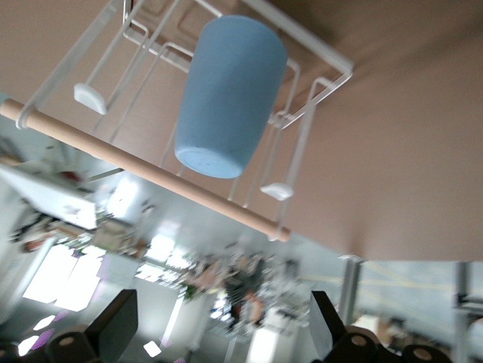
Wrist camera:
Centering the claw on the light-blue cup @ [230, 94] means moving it 0.1cm right and 12.1cm up.
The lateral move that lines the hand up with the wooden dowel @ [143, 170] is 7.0cm left.
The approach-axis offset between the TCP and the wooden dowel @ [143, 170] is 7.5cm.
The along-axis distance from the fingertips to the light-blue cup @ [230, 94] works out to 5.0cm.
